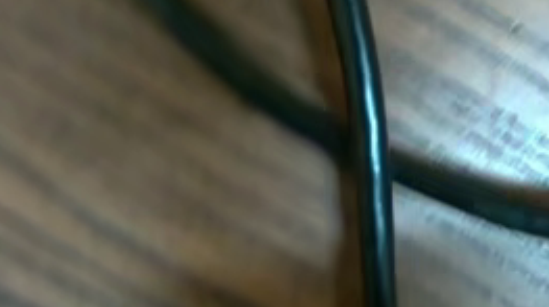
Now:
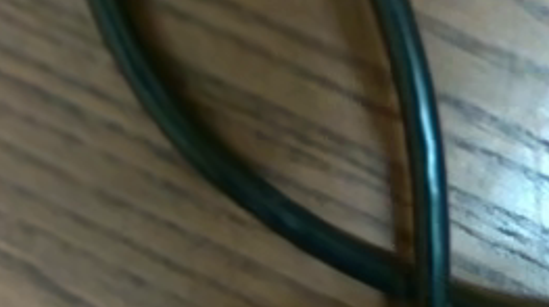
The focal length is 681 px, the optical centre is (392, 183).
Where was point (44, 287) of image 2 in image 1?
out of view
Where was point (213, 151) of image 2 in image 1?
out of view
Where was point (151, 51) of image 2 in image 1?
out of view
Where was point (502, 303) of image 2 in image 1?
[446, 181]
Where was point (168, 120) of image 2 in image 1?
out of view
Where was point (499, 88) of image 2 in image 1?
out of view
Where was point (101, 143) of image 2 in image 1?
out of view
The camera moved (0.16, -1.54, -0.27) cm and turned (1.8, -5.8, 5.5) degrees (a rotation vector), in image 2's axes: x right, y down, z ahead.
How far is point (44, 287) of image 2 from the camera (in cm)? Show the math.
Same point in image 1: out of view, so can't triangulate
Depth ≈ 9.6 cm
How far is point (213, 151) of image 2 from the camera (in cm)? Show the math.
Same point in image 1: out of view, so can't triangulate
Depth ≈ 9.2 cm
